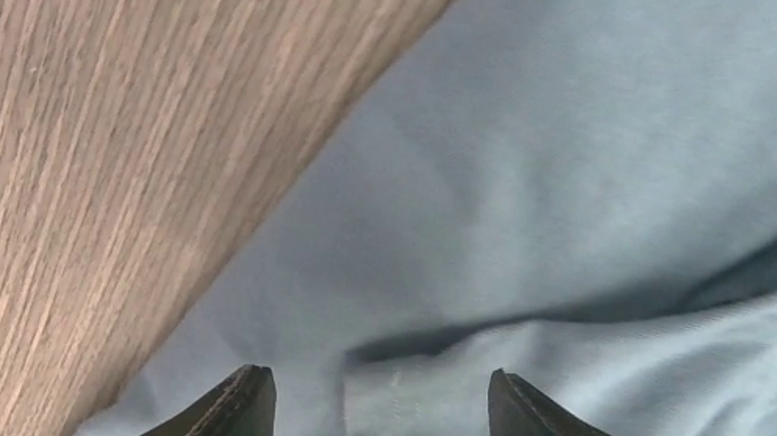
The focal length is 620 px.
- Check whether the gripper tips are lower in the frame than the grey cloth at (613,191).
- Yes.
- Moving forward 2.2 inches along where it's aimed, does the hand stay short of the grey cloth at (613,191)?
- No
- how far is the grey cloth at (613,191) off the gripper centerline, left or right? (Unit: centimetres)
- For the grey cloth at (613,191): 5.4 centimetres to the right.
